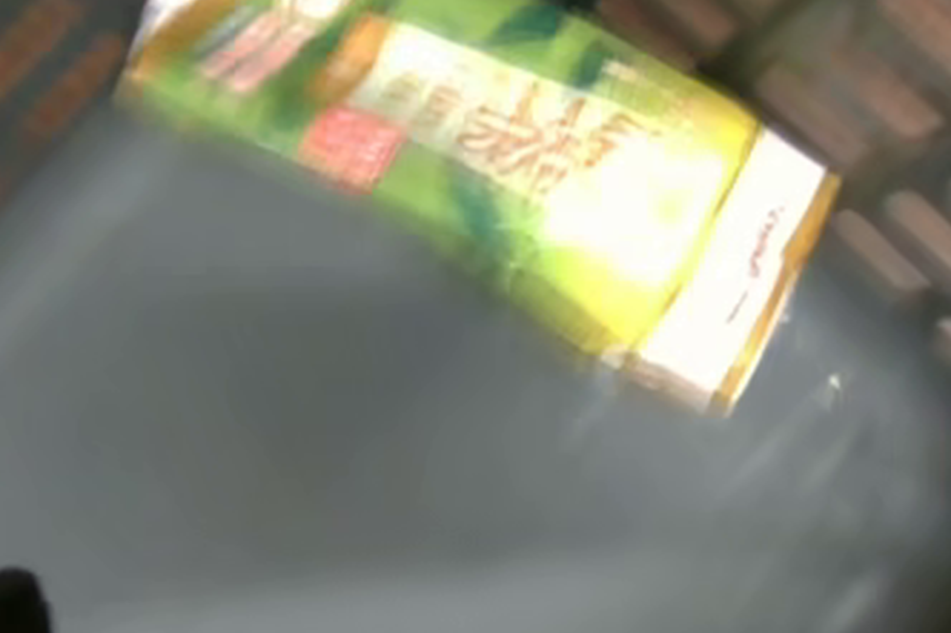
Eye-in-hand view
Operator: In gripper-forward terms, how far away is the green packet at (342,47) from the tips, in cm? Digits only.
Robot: 11.8
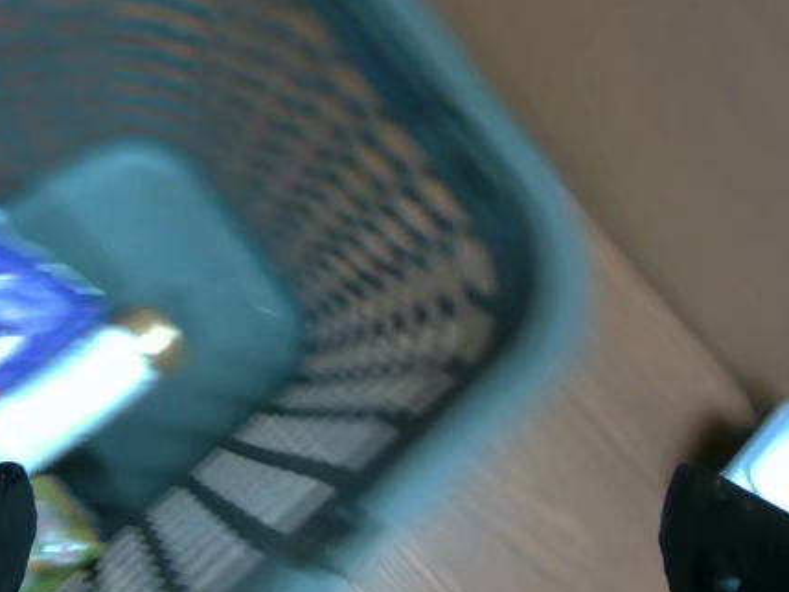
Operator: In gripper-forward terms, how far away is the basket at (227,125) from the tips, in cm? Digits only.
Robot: 33.1
